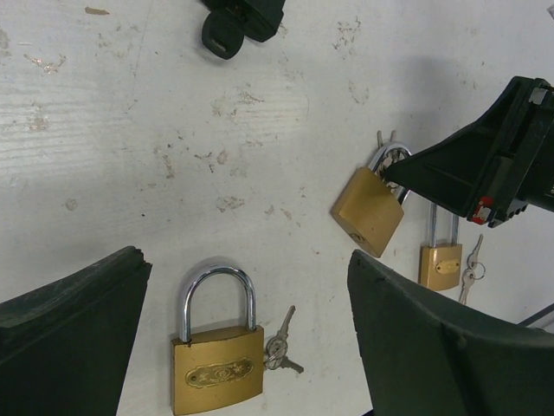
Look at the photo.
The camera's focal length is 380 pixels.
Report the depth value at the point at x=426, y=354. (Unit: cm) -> 7.8
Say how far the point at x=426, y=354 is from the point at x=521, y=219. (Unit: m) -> 0.515
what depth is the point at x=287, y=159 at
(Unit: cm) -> 28.9
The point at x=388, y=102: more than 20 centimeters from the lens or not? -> Yes.
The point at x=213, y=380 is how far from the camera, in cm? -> 25.3
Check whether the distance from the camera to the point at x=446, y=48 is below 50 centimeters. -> Yes.
